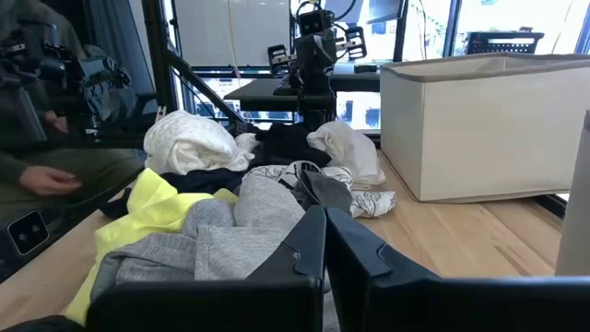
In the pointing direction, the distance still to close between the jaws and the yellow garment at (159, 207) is 5.3 in.
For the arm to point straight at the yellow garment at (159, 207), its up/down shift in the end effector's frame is 2.7 in down.
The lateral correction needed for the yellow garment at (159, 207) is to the left.
